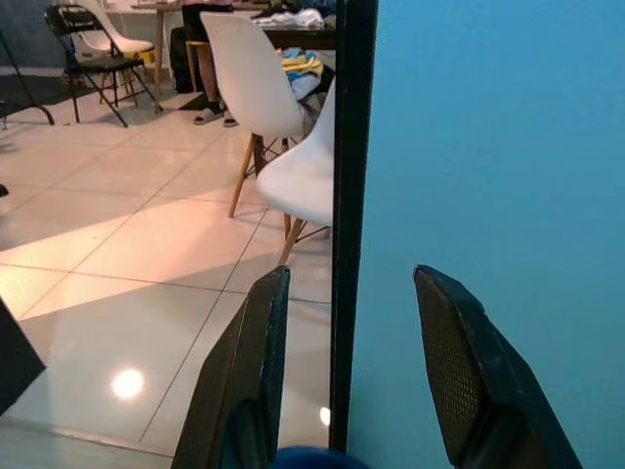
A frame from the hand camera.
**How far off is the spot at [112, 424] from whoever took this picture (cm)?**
about 88.5 cm

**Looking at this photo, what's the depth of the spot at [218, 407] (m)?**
about 0.066 m

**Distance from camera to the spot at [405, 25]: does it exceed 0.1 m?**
yes

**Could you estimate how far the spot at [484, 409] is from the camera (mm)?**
about 69 mm

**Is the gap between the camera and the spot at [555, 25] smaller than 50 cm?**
yes

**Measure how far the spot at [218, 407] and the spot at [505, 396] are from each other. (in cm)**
about 4.9 cm

